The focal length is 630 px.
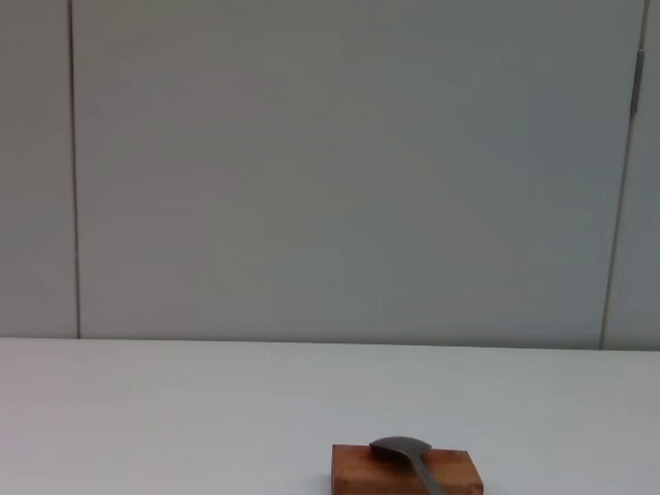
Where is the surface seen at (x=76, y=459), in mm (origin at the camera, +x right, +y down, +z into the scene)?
(-113, 96, 292)

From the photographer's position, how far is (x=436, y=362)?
445 mm

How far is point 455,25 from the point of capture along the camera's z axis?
44.1 centimetres

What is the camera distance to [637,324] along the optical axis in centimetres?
49.8

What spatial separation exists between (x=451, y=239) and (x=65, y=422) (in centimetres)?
28.7

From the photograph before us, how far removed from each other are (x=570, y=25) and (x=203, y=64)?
0.259 metres

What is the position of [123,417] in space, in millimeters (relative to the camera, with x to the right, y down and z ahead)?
(-106, 89, 337)

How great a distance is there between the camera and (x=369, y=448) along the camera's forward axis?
0.274 metres

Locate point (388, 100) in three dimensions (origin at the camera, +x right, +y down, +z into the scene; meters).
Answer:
(0.046, -0.106, 0.447)

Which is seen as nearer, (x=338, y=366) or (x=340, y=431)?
(x=340, y=431)

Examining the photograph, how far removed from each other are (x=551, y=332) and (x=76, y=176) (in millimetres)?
370

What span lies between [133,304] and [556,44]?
35.5cm

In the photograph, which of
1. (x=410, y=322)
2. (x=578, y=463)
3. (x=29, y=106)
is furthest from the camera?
(x=410, y=322)

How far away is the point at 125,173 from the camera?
0.439 metres

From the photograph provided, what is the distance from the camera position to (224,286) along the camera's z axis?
46.1 centimetres

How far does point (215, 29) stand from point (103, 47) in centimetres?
7.5

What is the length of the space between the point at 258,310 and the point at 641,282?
0.297 metres

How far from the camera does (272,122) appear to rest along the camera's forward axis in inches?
17.41

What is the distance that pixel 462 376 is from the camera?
0.419 meters

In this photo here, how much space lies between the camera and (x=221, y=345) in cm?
45.8

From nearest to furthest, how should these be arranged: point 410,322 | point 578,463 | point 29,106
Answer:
1. point 578,463
2. point 29,106
3. point 410,322

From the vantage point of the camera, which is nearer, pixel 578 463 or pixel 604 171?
pixel 578 463

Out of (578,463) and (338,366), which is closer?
(578,463)
